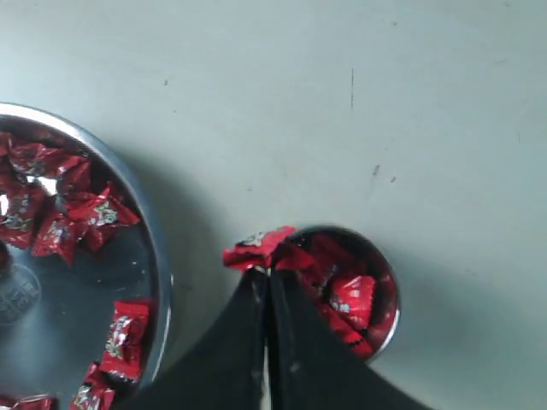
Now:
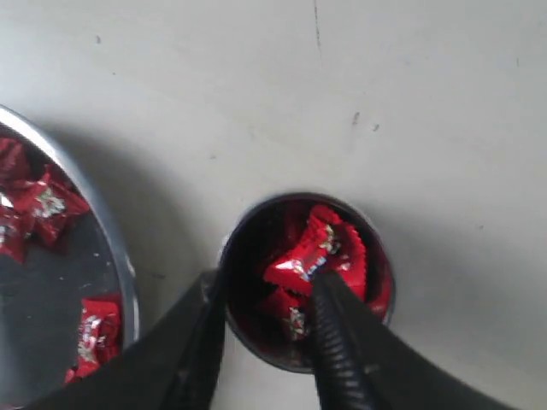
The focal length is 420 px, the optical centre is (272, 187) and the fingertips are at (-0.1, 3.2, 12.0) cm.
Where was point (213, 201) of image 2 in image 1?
[244, 226]
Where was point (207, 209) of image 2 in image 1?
[238, 233]
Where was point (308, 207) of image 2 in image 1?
[330, 238]
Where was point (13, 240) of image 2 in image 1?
[66, 242]
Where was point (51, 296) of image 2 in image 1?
[87, 296]
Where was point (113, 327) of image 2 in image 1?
[141, 327]
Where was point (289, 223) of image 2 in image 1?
[314, 250]
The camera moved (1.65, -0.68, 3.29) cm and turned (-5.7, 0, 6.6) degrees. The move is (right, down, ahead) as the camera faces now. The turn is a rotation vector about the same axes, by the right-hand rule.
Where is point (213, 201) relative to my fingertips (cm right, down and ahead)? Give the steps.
Match in image 1: (244, 226)
Lens distortion: small
Corrected for the turn = (244, 226) rotated by (5.7, 0, -6.6) degrees = (246, 187)
Disparity in x = 246 − 213 = 33 px
Pixels from centre = 246 − 272 = -26 px
Depth = (focal length × move right − pixels from centre × move ahead) ÷ disparity = (420 × 1.65 − (-26) × 3.29) ÷ 33 = (693 − (-85.54)) ÷ 33 = 778.54 ÷ 33 = 23.6 cm
Right of the camera = (x − centre x) × depth ÷ focal length = (213 − 272) × 23.6 ÷ 420 = -3.3 cm
Down from the camera = (y − centre y) × depth ÷ focal length = (201 − 187) × 23.6 ÷ 420 = 0.8 cm
From the fingertips = (right, down, depth) − fingertips = (-3.3, 0.8, 23.6) − (-0.1, 3.2, 12.0) = (-3.2, -2.4, 11.6) cm
Between the fingers? no
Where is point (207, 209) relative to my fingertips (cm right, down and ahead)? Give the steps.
Match in image 1: (238, 233)
Lens distortion: small
Corrected for the turn = (238, 233) rotated by (5.7, 0, -6.6) degrees = (241, 195)
Disparity in x = 241 − 207 = 34 px
Pixels from centre = 241 − 272 = -31 px
Depth = (focal length × move right − pixels from centre × move ahead) ÷ disparity = (420 × 1.65 − (-31) × 3.29) ÷ 34 = (693 − (-101.99)) ÷ 34 = 794.99 ÷ 34 = 23.4 cm
Right of the camera = (x − centre x) × depth ÷ focal length = (207 − 272) × 23.4 ÷ 420 = -3.6 cm
Down from the camera = (y − centre y) × depth ÷ focal length = (209 − 187) × 23.4 ÷ 420 = 1.2 cm
From the fingertips = (right, down, depth) − fingertips = (-3.6, 1.2, 23.4) − (-0.1, 3.2, 12.0) = (-3.5, -2.0, 11.4) cm
Between the fingers? no
